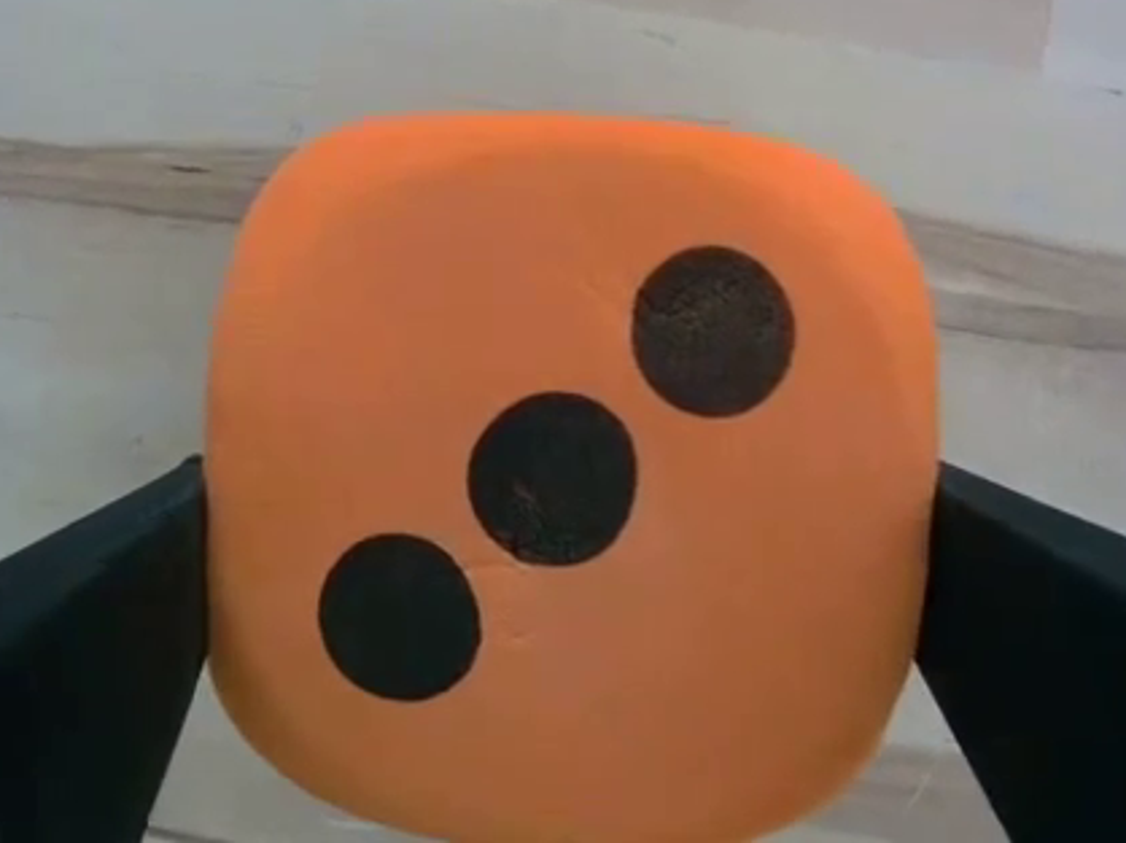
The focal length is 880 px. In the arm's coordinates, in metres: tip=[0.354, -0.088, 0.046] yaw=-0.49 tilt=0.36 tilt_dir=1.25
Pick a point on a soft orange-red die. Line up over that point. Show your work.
Soft orange-red die: pixel (558, 467)
Where the gripper would land: (575, 501)
Error right in the picture ≈ -0.002 m
Error up in the picture ≈ 0.007 m
Picture right, in the arm's axes = (cos(yaw), sin(yaw)) = (cos(-0.49), sin(-0.49)) = (0.882, -0.471)
Picture up, in the arm's axes = (-sin(yaw), cos(yaw)) = (0.471, 0.882)
Move = error right × picture right + error up × picture up = -0.002 × (0.882, -0.471) + 0.007 × (0.471, 0.882) = (0.002, 0.007) m
Goal = tip + move = (0.354, -0.088) + (0.002, 0.007) = (0.356, -0.081) m
Length of the move = √(0.002² + 0.007²) = 0.007 m
Lined up to begin with (within 0.02 m)? 0.007 < 0.02, so yes
